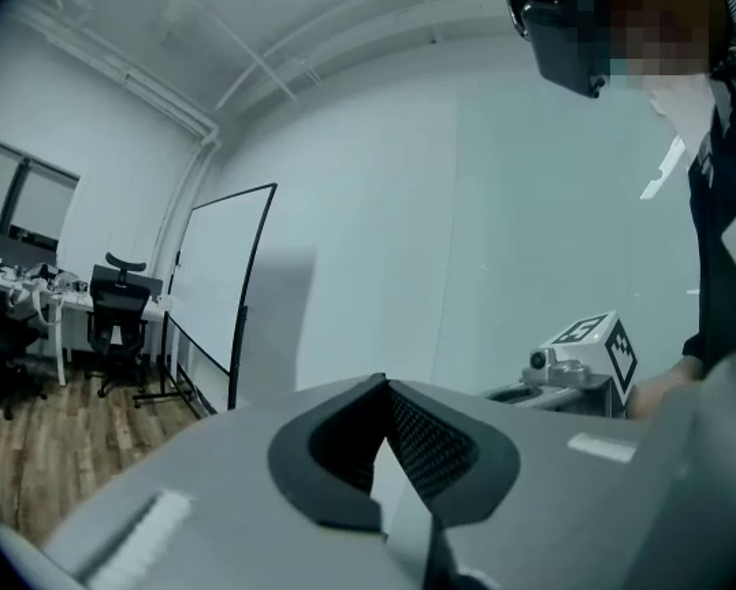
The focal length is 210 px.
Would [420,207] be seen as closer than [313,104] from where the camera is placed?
Yes

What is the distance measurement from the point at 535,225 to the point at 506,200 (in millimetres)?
162

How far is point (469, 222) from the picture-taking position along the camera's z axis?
2.557ft

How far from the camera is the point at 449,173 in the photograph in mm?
847

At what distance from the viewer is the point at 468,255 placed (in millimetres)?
768

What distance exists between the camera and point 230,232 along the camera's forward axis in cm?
100.1

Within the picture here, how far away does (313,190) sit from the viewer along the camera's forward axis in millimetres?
1258

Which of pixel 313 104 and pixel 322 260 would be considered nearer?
pixel 322 260

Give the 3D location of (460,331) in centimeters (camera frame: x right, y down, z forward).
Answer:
(35.4, 14.8, 74.8)

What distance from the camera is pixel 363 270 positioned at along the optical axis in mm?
994

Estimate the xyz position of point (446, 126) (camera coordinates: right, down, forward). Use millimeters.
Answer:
(424, -934, 882)

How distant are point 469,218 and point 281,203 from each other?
1.302 m

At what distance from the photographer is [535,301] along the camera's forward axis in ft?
2.046

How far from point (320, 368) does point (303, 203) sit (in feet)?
3.407

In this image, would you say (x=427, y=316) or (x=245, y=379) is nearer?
(x=427, y=316)

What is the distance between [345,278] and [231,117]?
10.799ft

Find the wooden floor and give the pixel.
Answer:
(30, 442)

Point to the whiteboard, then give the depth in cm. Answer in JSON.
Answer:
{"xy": [215, 288], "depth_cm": 99.1}

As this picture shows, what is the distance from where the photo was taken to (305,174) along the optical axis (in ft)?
4.387
